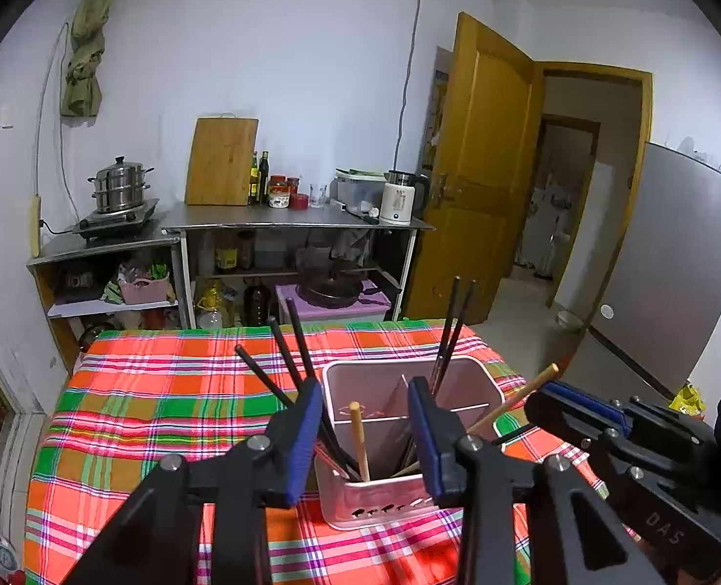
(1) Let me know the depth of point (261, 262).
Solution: approximately 1452 mm
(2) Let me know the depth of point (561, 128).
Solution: approximately 2394 mm
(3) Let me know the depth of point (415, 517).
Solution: approximately 236 mm
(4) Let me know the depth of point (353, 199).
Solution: approximately 1439 mm
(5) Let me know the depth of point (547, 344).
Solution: approximately 1978 mm
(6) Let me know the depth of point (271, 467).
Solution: approximately 68 mm
